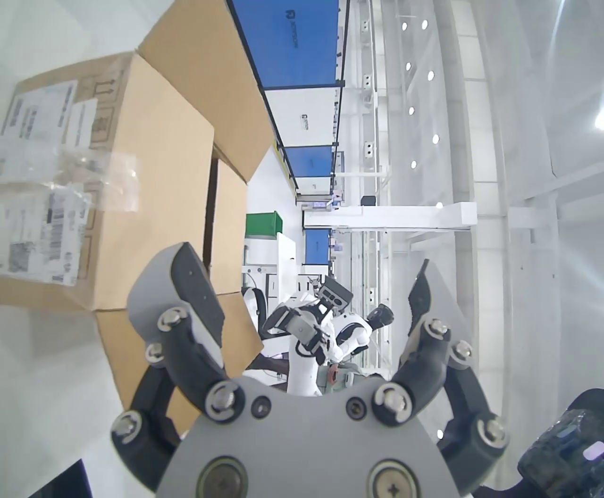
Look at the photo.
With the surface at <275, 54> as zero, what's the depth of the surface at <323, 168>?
2.48 meters.
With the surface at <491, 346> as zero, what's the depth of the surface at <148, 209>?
-4.07 meters.
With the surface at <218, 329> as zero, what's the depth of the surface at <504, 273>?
4.18 meters.
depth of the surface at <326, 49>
2.24 meters.
